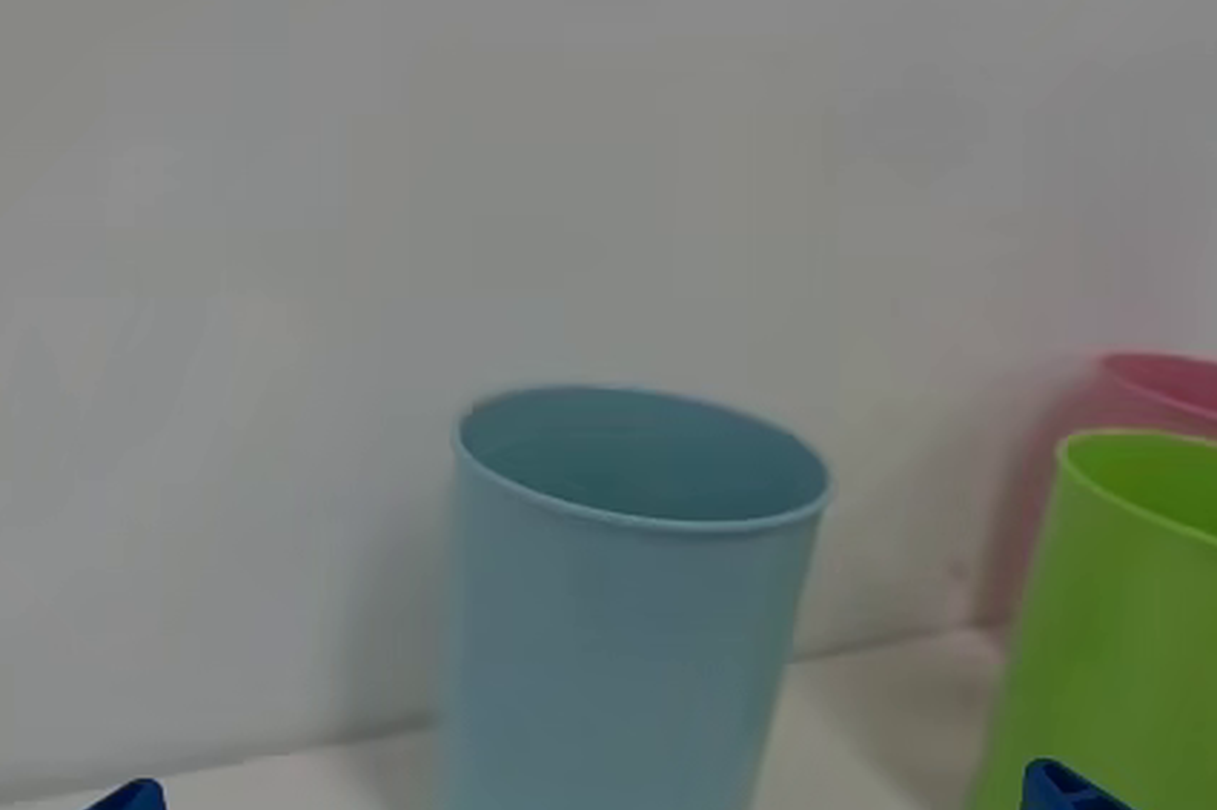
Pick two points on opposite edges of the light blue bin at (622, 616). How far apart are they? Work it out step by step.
Physical size ≈ 13.8 cm
Edge pixels: (455, 671), (778, 689)
Apparent size = √((778 - 455)² + (689 - 671)²) = 324 px
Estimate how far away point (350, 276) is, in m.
0.53
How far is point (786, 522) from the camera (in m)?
0.42
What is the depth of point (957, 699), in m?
0.76
